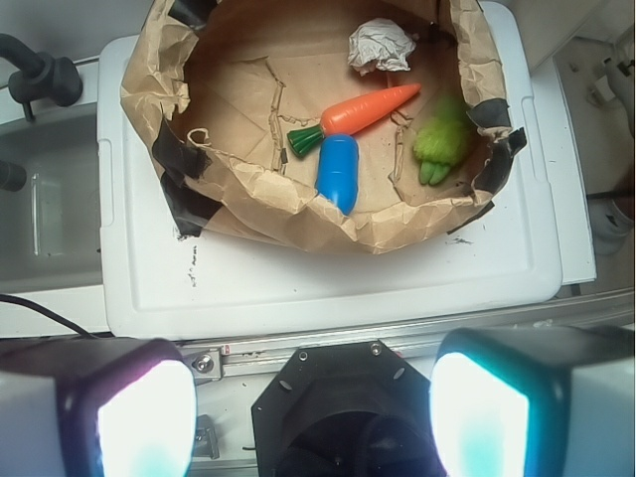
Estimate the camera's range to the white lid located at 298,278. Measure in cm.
29.6 centimetres.
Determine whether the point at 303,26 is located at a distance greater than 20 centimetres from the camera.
Yes.
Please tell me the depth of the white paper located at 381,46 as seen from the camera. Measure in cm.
27.0 centimetres.
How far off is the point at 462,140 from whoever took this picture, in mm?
259 millimetres.
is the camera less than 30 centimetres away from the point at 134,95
Yes.
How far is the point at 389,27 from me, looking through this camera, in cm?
27.0 centimetres.
